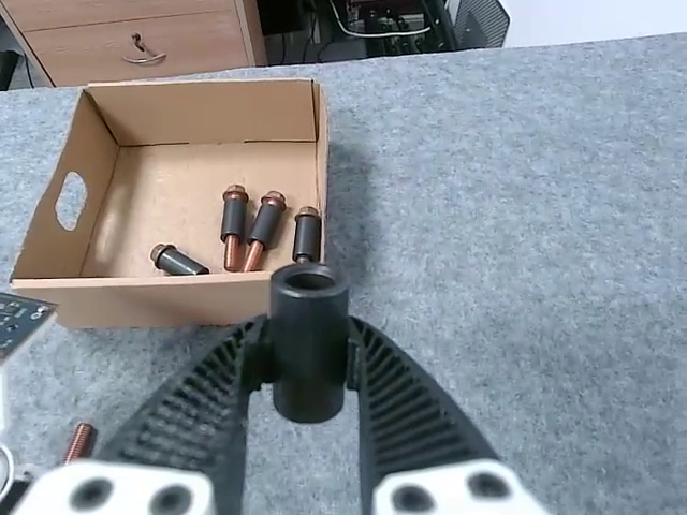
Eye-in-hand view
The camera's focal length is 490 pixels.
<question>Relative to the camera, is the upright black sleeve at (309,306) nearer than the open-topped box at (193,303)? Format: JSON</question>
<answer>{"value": true}</answer>
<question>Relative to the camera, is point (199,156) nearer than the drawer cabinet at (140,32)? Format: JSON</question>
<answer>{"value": true}</answer>
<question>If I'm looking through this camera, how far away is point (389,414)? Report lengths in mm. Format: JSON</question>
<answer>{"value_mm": 98}</answer>
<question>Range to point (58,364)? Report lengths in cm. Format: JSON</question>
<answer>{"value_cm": 34.3}</answer>
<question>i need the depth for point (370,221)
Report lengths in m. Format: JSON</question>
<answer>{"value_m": 0.382}</answer>
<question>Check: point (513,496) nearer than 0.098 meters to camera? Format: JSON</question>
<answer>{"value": true}</answer>
